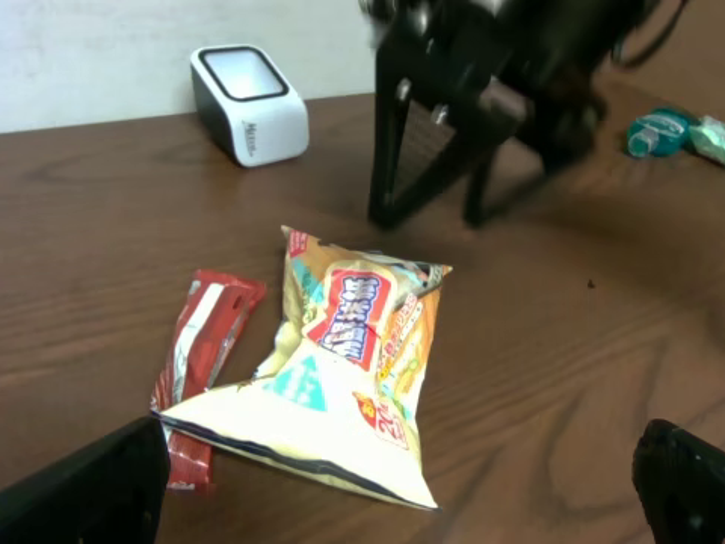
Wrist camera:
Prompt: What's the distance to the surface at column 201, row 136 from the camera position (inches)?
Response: 22.4 inches

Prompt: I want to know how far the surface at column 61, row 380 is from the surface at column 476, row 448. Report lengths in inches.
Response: 10.1 inches

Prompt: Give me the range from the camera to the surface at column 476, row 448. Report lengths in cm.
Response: 29.7 centimeters

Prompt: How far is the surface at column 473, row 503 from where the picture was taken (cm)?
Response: 27.0 centimeters

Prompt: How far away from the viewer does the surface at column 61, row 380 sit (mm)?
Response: 309 millimeters

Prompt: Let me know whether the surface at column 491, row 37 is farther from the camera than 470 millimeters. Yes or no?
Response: no

